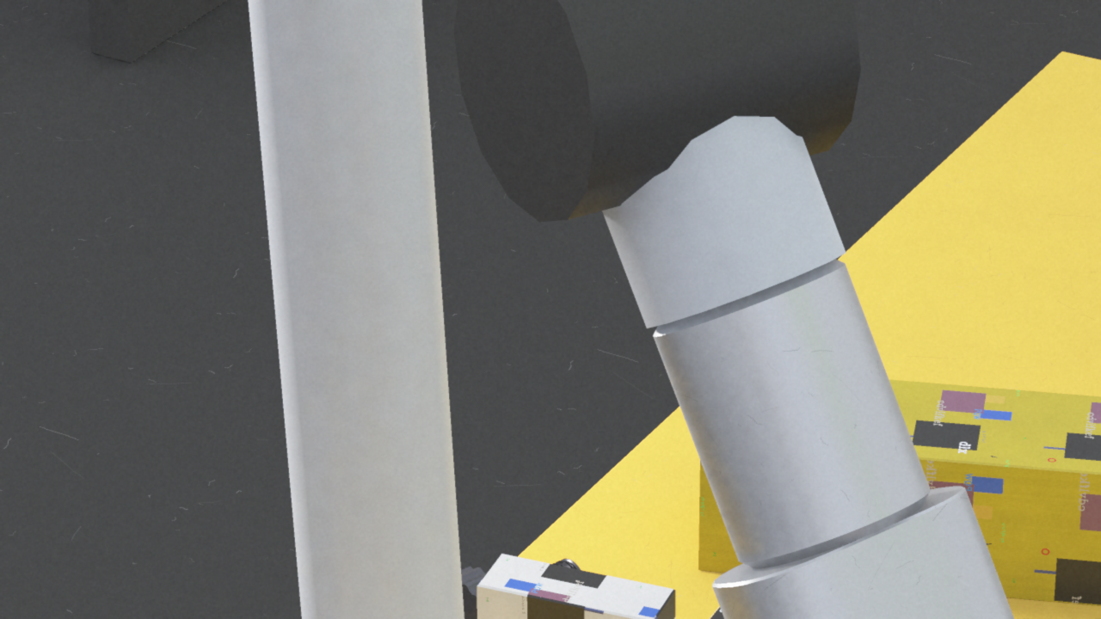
What's the camera's distance to the point at <488, 609> (meters)? Reply in plain English.
Its depth is about 1.80 metres.
Taking depth into account, what's the distance between the point at <821, 166> and the point at <488, 609> (meters)? Reply in plain English.
My estimate is 2.27 metres.
How far into the scene is the point at <882, 113>, counting from the camera (meters)? Reply in plain English.
4.14 metres, roughly.
The point at <54, 512> from the point at <175, 168>, distance (meters)? Reply in plain English.
They're about 0.65 metres apart.
Taking depth into account, what's the distance between the point at <133, 109> and the point at <735, 393> (meters)? Reply in plain English.
I get 3.09 metres.
Does the point at <54, 512> appear deeper in the image than the point at <175, 168>? (Y/N)
N
For this image, determine the depth of the point at <133, 109>. Answer in meters. Reply in plain English.
Maybe 4.15 metres.
